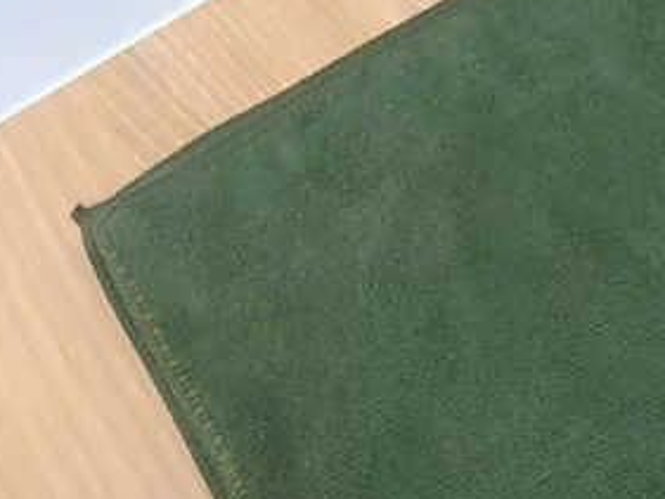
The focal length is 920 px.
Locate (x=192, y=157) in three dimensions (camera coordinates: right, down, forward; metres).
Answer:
(-0.046, -0.030, 0.320)

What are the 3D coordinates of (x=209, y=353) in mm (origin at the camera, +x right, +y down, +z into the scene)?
(-37, 33, 291)

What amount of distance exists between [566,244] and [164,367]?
13.0cm

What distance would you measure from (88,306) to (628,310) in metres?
0.171

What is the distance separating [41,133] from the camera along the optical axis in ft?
1.108

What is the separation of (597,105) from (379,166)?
7.4cm

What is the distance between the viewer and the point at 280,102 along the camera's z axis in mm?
321

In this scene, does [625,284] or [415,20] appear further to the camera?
[415,20]

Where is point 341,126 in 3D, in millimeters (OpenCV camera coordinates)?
(4, -41, 312)

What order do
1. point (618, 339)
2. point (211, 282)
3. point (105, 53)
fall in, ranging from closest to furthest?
1. point (618, 339)
2. point (211, 282)
3. point (105, 53)

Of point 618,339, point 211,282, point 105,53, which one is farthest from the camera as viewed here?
point 105,53

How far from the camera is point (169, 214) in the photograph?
0.313 meters

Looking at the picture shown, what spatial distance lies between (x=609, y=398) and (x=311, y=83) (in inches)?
5.75

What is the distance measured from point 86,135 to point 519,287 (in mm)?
160

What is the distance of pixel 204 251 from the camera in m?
0.305

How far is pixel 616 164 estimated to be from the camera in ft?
0.943

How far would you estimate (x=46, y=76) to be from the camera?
339 millimetres

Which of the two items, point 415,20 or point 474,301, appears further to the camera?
point 415,20

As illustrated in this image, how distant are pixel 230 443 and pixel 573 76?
0.161 metres

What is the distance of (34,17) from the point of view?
31.7cm

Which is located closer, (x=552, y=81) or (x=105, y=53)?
(x=552, y=81)

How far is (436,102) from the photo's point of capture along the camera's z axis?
30.9 cm

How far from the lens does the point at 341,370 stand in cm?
28.0
